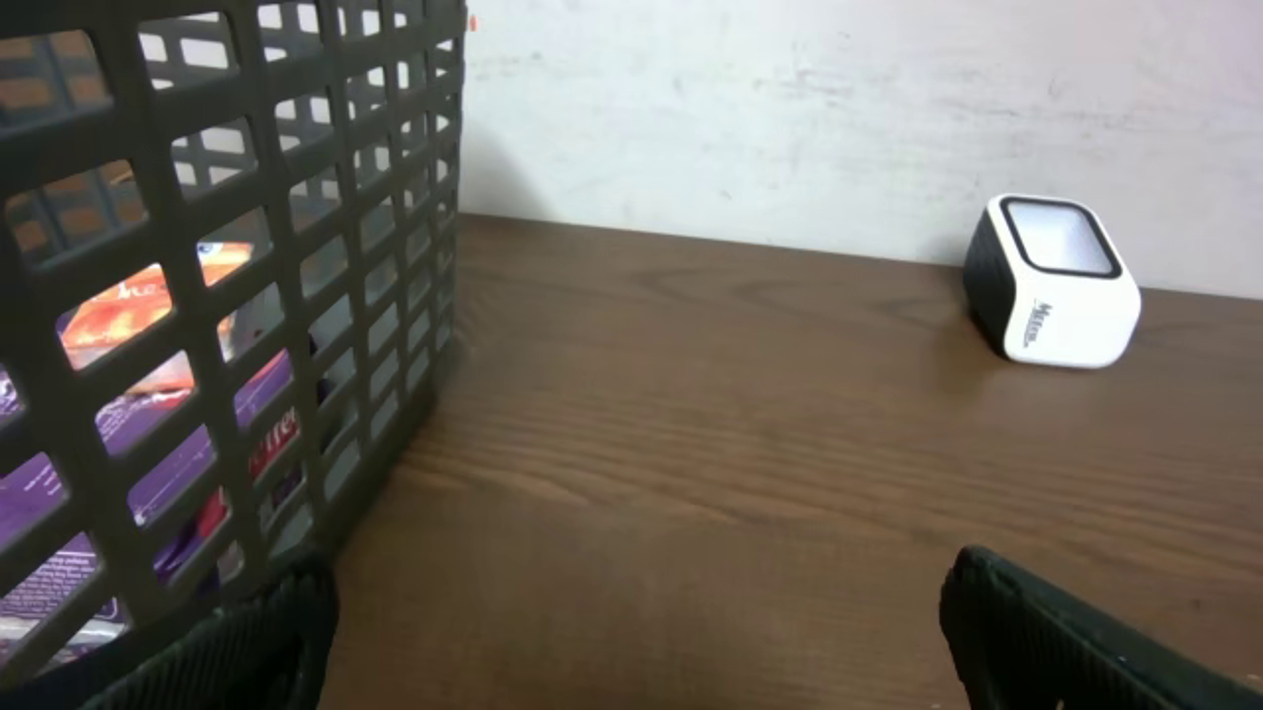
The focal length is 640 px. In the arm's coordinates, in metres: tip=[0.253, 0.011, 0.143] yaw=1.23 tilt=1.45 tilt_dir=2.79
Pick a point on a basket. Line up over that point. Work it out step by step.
Basket: pixel (279, 174)
Spot straight below the gripper: below the picture
Gap right in the picture ~ -0.102 m
Gap up in the picture ~ 0.118 m
Picture right, in the arm's axes = (cos(yaw), sin(yaw)) = (cos(1.23), sin(1.23)) = (0.334, 0.942)
Picture up, in the arm's axes = (-sin(yaw), cos(yaw)) = (-0.942, 0.334)
Move = gap right * picture right + gap up * picture up = -0.102 * (0.334, 0.942) + 0.118 * (-0.942, 0.334) = (-0.145, -0.057) m
New position = tip + move = (0.253, 0.011) + (-0.145, -0.057) = (0.108, -0.046) m
Length of the move = sqrt((-0.145)**2 + (-0.057)**2) = 0.156 m
Already lined up (within 0.02 m)? 0.156 >= 0.02, so no
